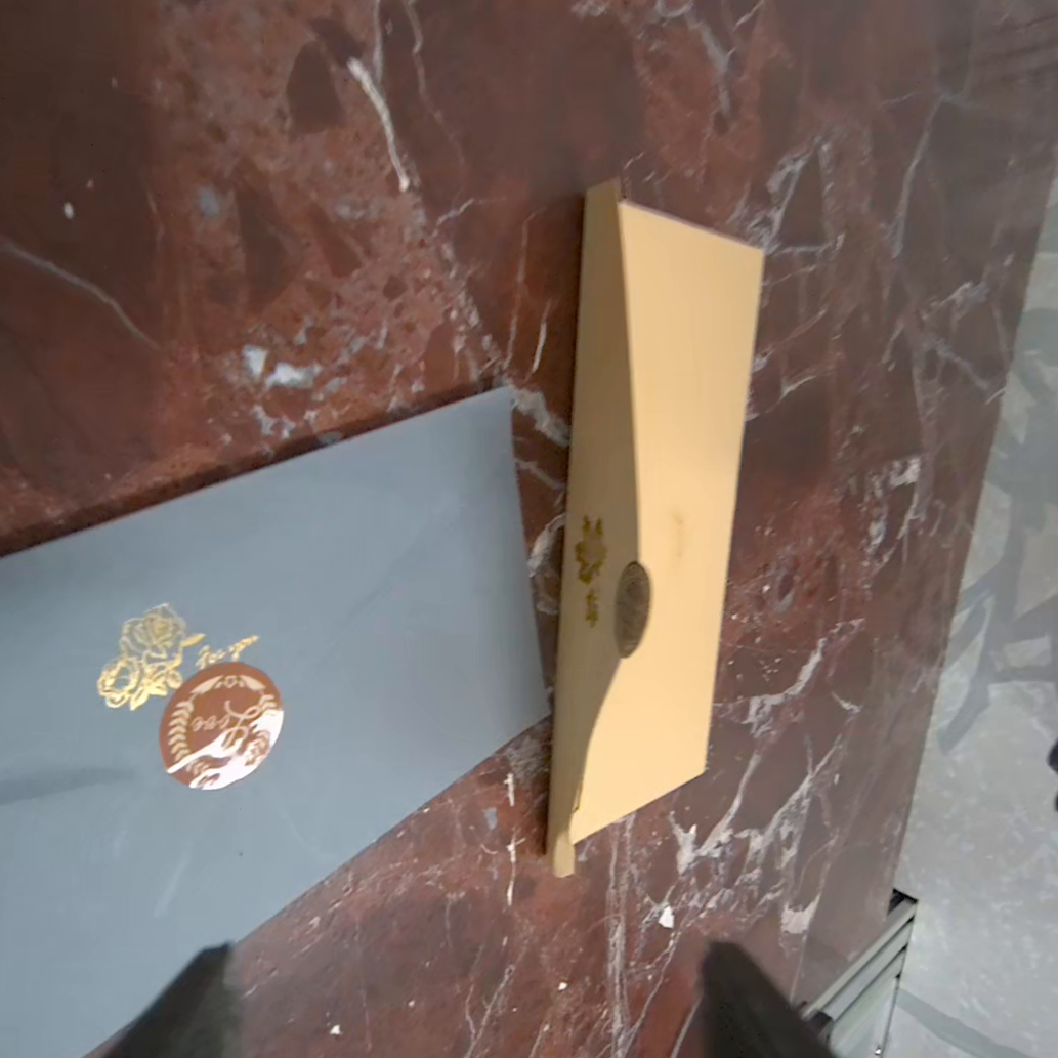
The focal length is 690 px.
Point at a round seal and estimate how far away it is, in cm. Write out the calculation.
Position in the image: (223, 710)
Edge pixels: (167, 708), (274, 744)
Apparent size = √((274 − 167)² + (744 − 708)²) = 113 px
Physical size ≈ 2.8 cm
Depth = focal length × physical size / apparent size = 690 × 2.8 / 113 = 17.1 cm
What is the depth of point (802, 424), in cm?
34.0
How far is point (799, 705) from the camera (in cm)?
40.3
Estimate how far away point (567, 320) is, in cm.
22.1
